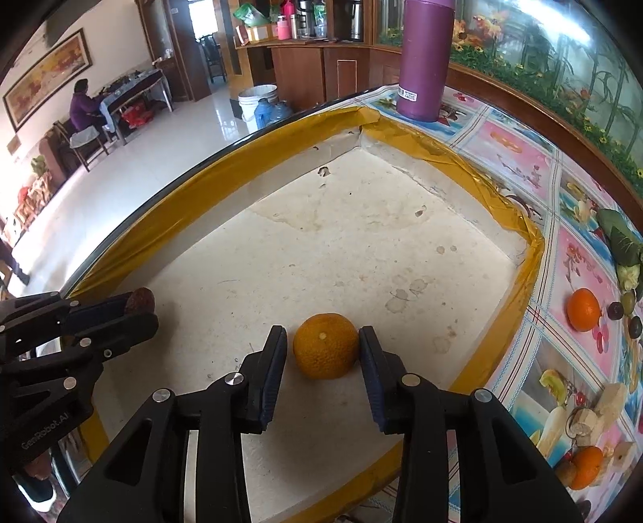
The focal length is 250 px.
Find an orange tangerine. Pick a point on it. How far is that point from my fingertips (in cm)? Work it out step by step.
Where the fingertips would meet: pixel (321, 336), depth ≈ 12.9 cm
Orange tangerine: pixel (326, 346), depth ≈ 10.2 cm
Ahead = object depth − fingertip depth = 10.2 − 12.9 = -2.7 cm
Right of the fingertips ≈ 0.2 cm
Down from the fingertips ≈ -0.3 cm
Total distance = √(ahead² + right² + down²) = √((-2.7)² + 0.2² + (-0.3)²) = 2.7 cm
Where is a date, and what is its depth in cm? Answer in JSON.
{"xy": [140, 300], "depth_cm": 11.7}
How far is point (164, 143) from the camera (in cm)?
191.4
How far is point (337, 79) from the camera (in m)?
1.026
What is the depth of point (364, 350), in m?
0.102
